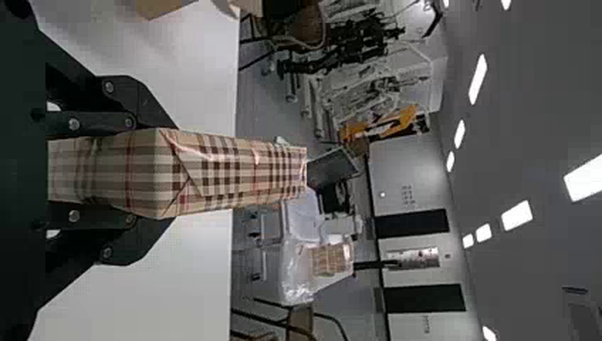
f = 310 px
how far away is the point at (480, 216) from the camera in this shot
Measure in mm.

6981 mm

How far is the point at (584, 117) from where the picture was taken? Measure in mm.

2747 mm

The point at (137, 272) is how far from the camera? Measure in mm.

349 mm

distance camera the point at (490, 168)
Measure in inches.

225.7 in

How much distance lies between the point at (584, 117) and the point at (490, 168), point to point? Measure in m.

3.166 m

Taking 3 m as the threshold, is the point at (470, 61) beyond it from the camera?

Yes

